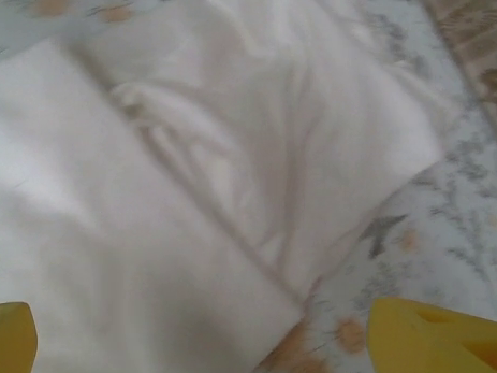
To line the gripper up with the cloth near (164, 220), it needs to move 1.6 cm to the left.
The axial distance from the jaws to the cloth near (164, 220) is 9.6 cm.
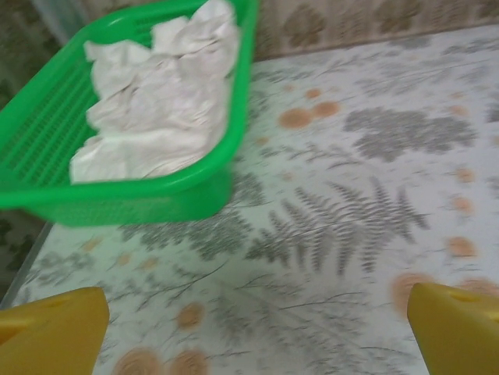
To line the gripper up with the white cloth near (158, 117), it needs to move 12.5 cm to the left.
The axial distance from the jaws to the basket near (44, 128) is 26.7 cm.
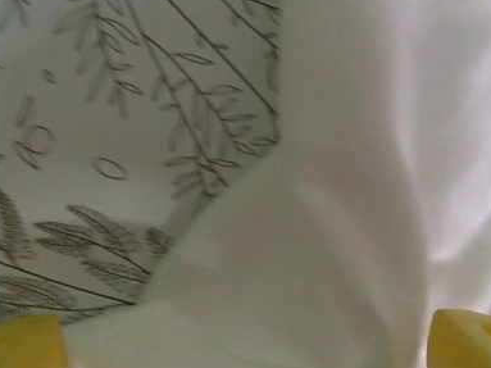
To line the gripper up with the white cloth near (453, 167), it needs to move 5.3 cm to the right.
The axial distance from the jaws to the white cloth near (453, 167) is 4.3 cm.
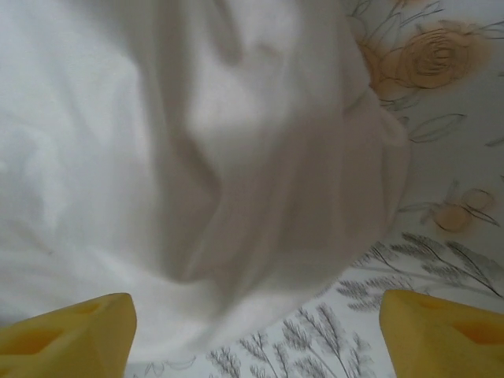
To line the gripper up with the white cloth near (203, 157), it needs to move 1.7 cm to the left.
The axial distance from the jaws to the white cloth near (203, 157) is 2.4 cm.
